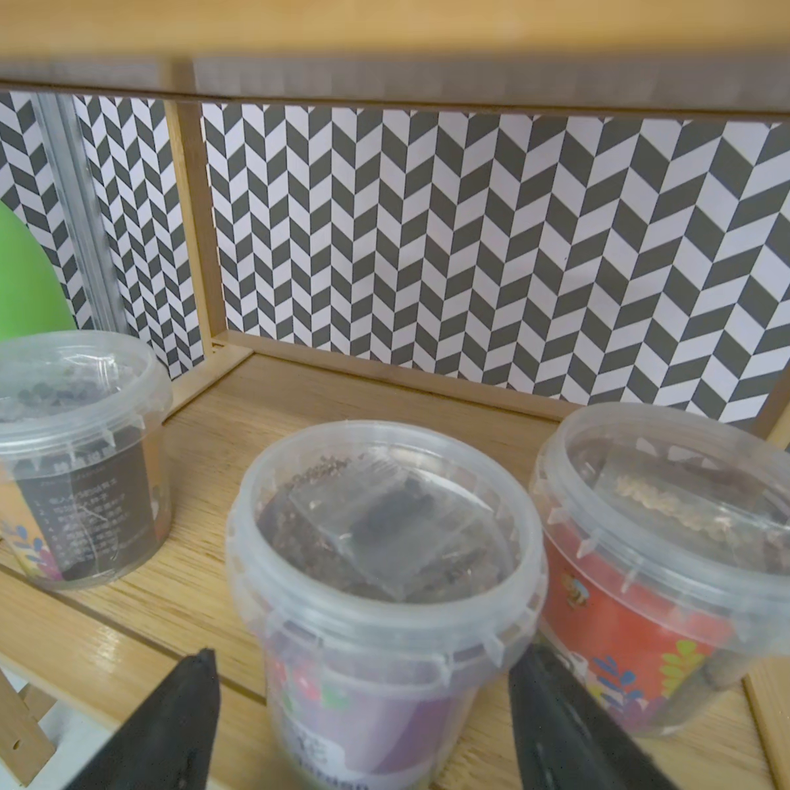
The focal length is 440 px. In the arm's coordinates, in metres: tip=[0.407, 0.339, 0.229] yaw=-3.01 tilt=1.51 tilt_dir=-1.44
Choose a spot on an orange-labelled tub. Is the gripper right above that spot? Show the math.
Orange-labelled tub: pixel (54, 465)
Where the gripper would land: (338, 763)
Offset right in the image: about -0.081 m
Offset up in the image: about 0.042 m
Image right, in the arm's axes = (cos(yaw), sin(yaw)) = (cos(-3.01), sin(-3.01)) = (-0.991, -0.131)
Image up, in the arm's axes = (-sin(yaw), cos(yaw)) = (0.131, -0.991)
Move = offset right * image right + offset up * image up = -0.081 * (-0.991, -0.131) + 0.042 * (0.131, -0.991) = (0.086, -0.031) m
Goal = tip + move = (0.407, 0.339) + (0.086, -0.031) = (0.493, 0.308) m
Length of the move = sqrt(0.086^2 + (-0.031)^2) = 0.091 m
Lined up (within 0.02 m)? 0.091 >= 0.02, so no
